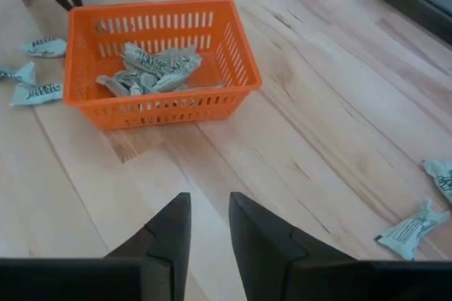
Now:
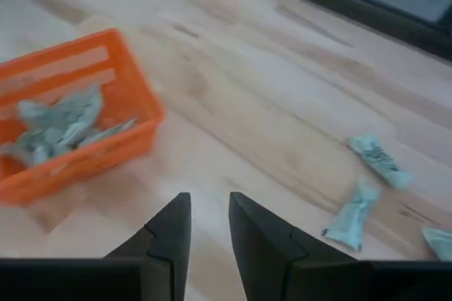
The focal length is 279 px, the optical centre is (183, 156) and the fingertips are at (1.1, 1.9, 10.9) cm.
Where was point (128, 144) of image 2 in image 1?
[215, 103]
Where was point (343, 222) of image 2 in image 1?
[400, 233]
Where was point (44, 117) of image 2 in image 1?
[144, 62]
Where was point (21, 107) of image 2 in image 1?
[127, 47]
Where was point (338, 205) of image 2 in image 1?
[397, 217]
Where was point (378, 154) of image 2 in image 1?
out of view
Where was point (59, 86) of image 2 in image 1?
[161, 39]
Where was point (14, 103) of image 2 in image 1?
[121, 43]
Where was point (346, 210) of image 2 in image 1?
[406, 223]
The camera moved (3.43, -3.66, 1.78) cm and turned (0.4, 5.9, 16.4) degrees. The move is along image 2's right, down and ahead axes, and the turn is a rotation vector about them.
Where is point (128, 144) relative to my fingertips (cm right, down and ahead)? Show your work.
Match in image 1: (215, 103)
Lens distortion: small
With the camera's turn undone = (215, 103) rotated by (-0.4, -5.9, -16.4) degrees = (171, 102)
Disparity in x = 171 - 128 = 43 px
Pixels from centre = 171 - 183 = -12 px
Depth = (focal length * move right - pixels from centre * move ahead) / disparity = (279 * 3.43 - (-12) * 1.78) / 43 = (956.97 - (-21.36)) / 43 = 978.33 / 43 = 22.8 cm
Right of the camera = (x - centre x) * depth / focal length = (128 - 183) * 22.8 / 279 = -4.5 cm
Down from the camera = (y - centre y) * depth / focal length = (144 - 156) * 22.8 / 279 = -1.0 cm
From the fingertips = (right, down, depth) - fingertips = (-4.5, -1.0, 22.8) - (1.1, 1.9, 10.9) = (-5.6, -2.9, 11.9) cm
Between the fingers? no
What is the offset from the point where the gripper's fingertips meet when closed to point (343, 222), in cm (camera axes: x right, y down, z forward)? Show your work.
Match in image 1: (400, 233)
Lens distortion: small
With the camera's turn undone = (400, 233) rotated by (-0.4, -5.9, -16.4) degrees = (369, 173)
Disparity in y = 173 - 222 = -49 px
Pixels from centre = 173 - 156 = 17 px
Depth = (focal length * move down - pixels from centre * move ahead) / disparity = (279 * (-3.66) - 17 * 1.78) / (-49) = (-1021.14 - 30.26) / (-49) = -1051.4 / (-49) = 21.5 cm
Right of the camera = (x - centre x) * depth / focal length = (343 - 183) * 21.5 / 279 = 12.3 cm
Down from the camera = (y - centre y) * depth / focal length = (222 - 156) * 21.5 / 279 = 5.1 cm
From the fingertips = (right, down, depth) - fingertips = (12.3, 5.1, 21.5) - (1.1, 1.9, 10.9) = (11.2, 3.2, 10.6) cm
Between the fingers? no
